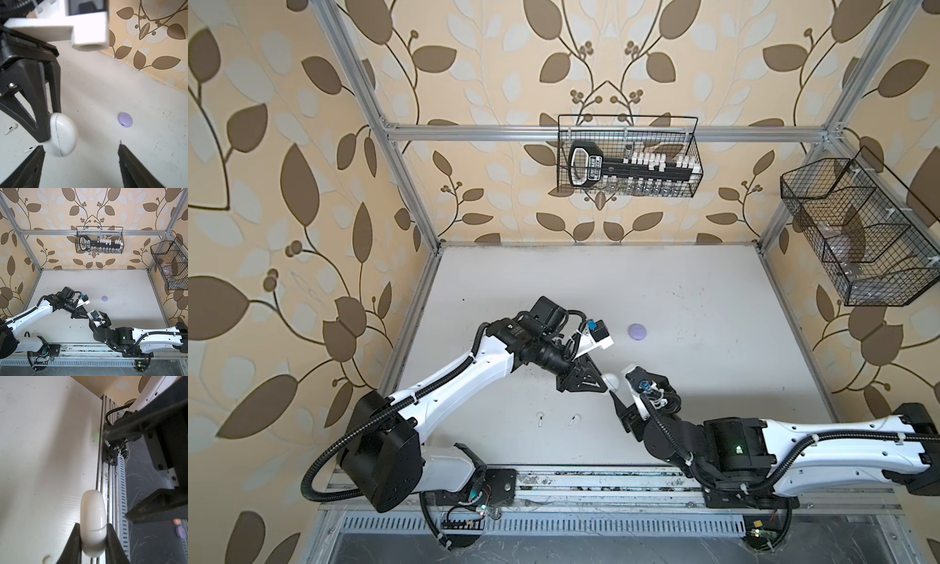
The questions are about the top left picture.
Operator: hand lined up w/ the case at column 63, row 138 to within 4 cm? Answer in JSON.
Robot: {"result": true}
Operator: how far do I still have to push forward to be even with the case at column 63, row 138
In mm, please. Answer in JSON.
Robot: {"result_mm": 19}
